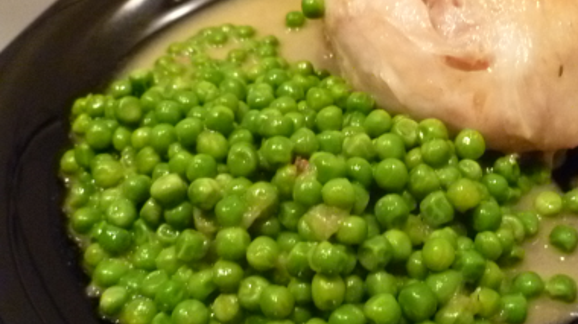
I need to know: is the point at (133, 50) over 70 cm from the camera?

Nope.

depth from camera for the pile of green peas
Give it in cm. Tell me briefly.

Approximately 30.8 cm.

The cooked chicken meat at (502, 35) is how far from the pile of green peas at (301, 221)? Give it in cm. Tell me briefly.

Straight line: 7.9 cm.

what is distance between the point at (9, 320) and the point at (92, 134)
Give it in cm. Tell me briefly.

Around 6.7 cm, point to point.

